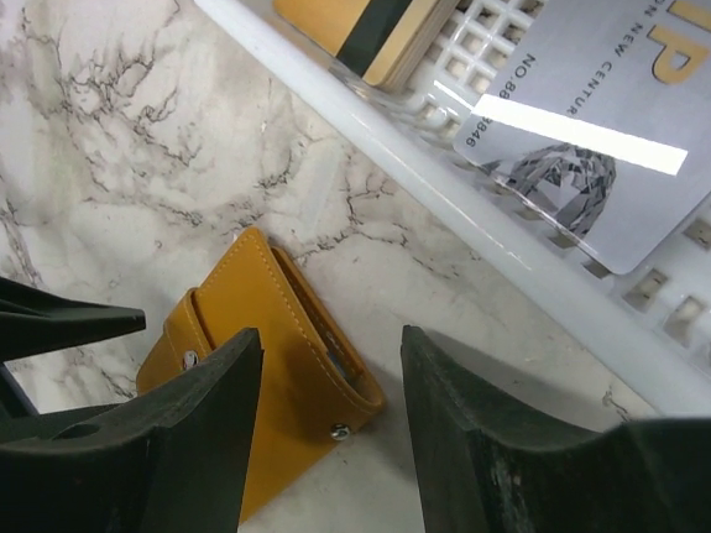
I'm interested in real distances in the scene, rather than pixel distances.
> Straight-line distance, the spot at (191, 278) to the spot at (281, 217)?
Somewhere around 5.9 cm.
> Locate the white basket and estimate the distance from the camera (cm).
(445, 181), 10.2 cm
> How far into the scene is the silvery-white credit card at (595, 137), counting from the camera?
Roughly 10.8 cm.
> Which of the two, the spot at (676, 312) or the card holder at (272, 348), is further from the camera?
The card holder at (272, 348) sits farther back.
